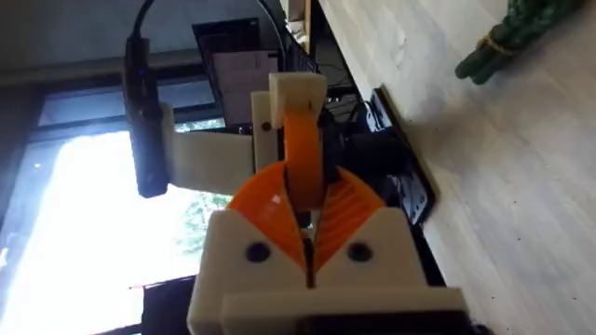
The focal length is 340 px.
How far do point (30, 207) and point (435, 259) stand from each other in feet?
9.276

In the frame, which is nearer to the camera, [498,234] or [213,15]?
[498,234]

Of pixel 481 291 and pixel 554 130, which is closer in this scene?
pixel 554 130

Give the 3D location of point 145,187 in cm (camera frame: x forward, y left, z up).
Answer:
(33.0, 15.1, -2.4)

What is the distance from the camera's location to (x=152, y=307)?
156.6cm

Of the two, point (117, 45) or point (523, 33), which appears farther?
point (117, 45)

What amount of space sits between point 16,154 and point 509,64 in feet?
9.945

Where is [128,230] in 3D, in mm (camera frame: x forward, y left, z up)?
(2382, 1213, -469)

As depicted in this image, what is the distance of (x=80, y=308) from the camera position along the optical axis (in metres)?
2.111

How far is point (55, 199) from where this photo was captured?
2.413 metres

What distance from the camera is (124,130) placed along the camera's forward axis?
267.1cm

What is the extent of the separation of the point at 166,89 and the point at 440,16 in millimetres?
2619

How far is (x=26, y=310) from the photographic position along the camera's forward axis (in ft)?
6.810

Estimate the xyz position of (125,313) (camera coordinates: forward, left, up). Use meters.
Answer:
(2.121, 1.098, -0.935)

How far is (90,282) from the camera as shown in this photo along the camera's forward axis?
218.9 cm

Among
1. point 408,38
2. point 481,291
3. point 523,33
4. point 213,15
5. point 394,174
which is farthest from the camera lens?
point 213,15

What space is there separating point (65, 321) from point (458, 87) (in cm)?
257.3

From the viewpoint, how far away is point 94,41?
240.1cm

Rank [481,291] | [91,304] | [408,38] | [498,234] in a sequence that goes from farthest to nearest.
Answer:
[91,304]
[408,38]
[481,291]
[498,234]

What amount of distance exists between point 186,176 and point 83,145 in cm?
278.2

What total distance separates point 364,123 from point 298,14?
2.984 feet

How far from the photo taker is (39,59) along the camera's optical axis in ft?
7.956

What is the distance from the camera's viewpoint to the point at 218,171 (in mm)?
334
